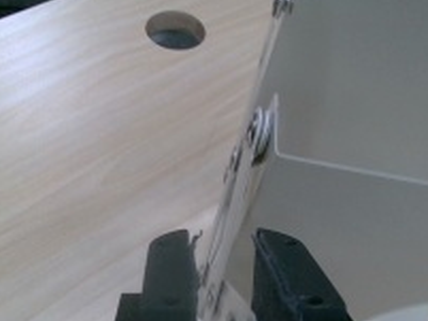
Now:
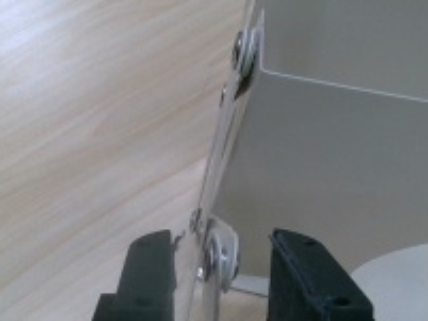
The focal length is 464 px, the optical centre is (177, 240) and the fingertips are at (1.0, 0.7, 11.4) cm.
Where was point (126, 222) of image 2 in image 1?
[133, 270]
